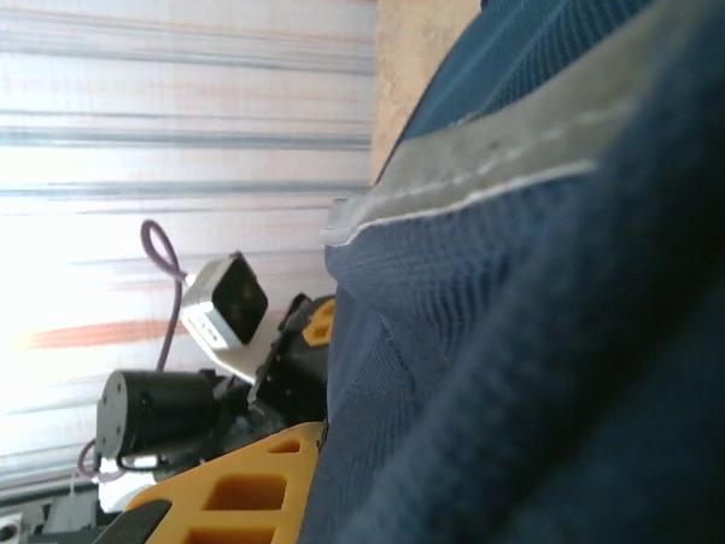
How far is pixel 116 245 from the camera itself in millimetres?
695

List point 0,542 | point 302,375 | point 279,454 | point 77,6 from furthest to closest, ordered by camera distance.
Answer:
point 0,542
point 77,6
point 302,375
point 279,454

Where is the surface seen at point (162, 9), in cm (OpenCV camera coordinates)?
(-26.5, -34.8, 61.6)

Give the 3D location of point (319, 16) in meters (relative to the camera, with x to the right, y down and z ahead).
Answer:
(-0.063, -0.369, 0.677)

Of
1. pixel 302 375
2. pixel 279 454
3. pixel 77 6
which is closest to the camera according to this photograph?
pixel 279 454

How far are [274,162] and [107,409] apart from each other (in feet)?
1.648

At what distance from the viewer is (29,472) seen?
2.479ft

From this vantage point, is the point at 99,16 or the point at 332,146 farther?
the point at 332,146

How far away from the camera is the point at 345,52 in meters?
0.704

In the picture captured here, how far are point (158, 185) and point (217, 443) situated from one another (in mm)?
489

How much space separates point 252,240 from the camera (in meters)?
0.755

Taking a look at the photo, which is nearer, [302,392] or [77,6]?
[302,392]

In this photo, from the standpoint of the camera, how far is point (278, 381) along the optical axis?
0.275 m

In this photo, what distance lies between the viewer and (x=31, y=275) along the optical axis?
0.671 m

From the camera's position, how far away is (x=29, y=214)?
0.646m

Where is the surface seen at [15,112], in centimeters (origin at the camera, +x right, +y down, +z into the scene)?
(-45.3, -20.7, 60.5)

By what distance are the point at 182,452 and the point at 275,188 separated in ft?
1.665

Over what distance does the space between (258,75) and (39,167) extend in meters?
0.326

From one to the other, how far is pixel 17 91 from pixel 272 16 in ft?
1.138

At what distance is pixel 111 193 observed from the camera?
26.43 inches

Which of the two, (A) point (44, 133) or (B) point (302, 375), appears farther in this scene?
(A) point (44, 133)

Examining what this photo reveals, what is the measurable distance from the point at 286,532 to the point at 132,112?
27.94 inches

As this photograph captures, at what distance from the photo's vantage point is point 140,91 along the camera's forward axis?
640mm
